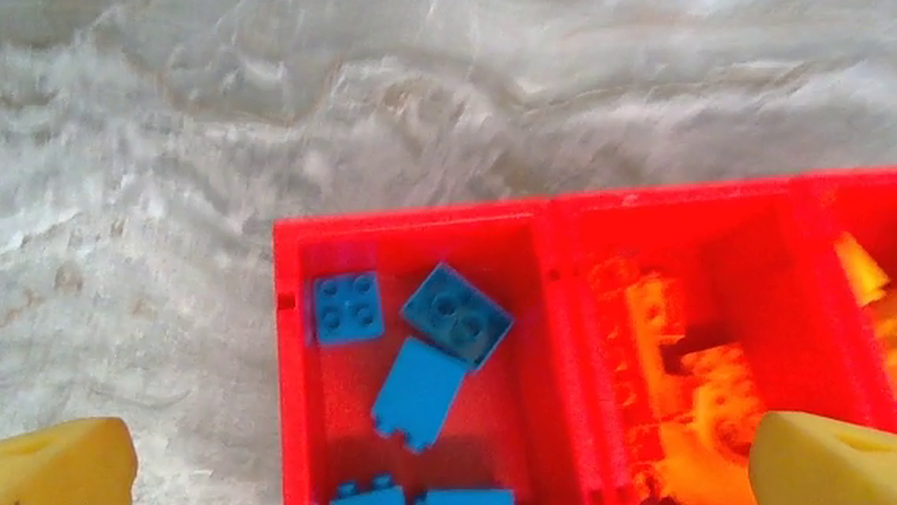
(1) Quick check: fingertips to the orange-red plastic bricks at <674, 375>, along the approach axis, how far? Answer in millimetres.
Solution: 182mm
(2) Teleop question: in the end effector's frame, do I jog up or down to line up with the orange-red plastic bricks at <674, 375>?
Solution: Down
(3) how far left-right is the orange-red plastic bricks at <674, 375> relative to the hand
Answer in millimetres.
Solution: 122mm to the right
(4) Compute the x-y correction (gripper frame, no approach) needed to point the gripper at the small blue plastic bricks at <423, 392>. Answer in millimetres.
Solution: 6mm to the left, 121mm down
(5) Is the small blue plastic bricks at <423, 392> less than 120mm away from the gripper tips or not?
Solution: No
